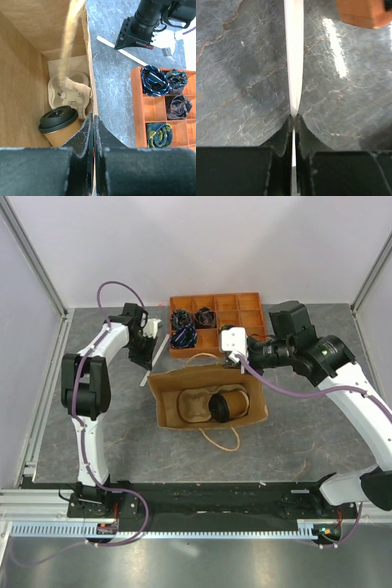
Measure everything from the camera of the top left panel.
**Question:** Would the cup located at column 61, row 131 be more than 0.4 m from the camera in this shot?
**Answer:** no

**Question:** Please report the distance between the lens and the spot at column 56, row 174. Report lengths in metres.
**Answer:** 0.031 m

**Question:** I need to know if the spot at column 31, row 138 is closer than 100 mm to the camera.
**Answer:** no

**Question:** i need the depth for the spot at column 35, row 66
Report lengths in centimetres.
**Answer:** 33.2 cm

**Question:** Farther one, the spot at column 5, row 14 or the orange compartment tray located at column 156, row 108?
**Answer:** the orange compartment tray located at column 156, row 108

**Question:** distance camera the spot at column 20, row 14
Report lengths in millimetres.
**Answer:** 245 mm

